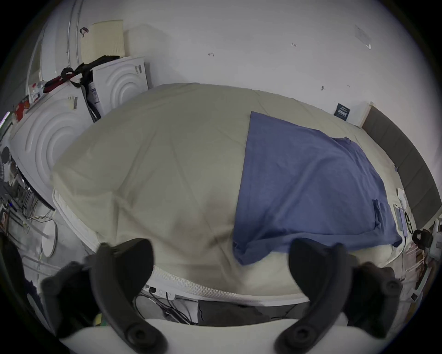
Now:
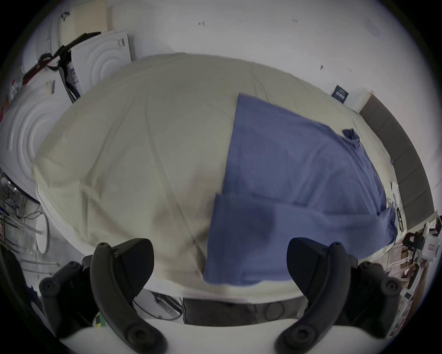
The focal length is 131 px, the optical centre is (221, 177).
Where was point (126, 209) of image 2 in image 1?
[155, 216]
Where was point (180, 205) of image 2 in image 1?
[205, 213]
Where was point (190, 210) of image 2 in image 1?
[213, 217]
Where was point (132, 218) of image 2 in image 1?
[160, 223]
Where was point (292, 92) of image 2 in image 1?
[295, 114]
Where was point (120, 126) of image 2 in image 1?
[144, 146]
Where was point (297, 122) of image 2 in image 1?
[300, 141]
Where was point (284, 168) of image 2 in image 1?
[291, 182]
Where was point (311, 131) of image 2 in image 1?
[313, 148]
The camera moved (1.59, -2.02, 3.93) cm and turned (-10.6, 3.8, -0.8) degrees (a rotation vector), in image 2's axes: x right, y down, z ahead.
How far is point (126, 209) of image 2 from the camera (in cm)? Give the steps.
In image 1: (155, 216)
Lens distortion: too large to triangulate
Depth by eye ≈ 16.0 cm
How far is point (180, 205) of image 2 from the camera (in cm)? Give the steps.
In image 1: (205, 213)
Lens distortion: small
Without the rotation = (205, 213) rotated by (10.6, -3.8, 0.8) degrees = (196, 188)
Parallax in y = 188 − 205 = -17 px
Pixels from centre = 188 − 177 = 11 px
Depth = (focal length × move down − pixels from centre × move ahead) / parallax = (131 × (-2.02) − 11 × 3.93) / (-17) = (-264.62 − 43.23) / (-17) = -307.85 / (-17) = 18.1 cm
